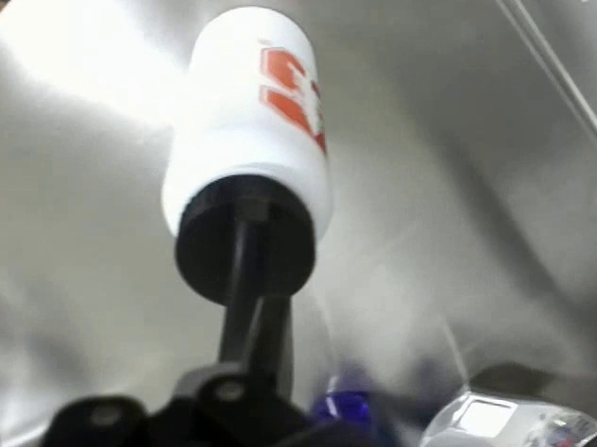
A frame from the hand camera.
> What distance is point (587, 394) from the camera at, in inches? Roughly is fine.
31 in
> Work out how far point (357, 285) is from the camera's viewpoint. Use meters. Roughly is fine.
0.67 m
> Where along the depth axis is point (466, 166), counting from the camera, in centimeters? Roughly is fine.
60 cm
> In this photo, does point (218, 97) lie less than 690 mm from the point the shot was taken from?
yep
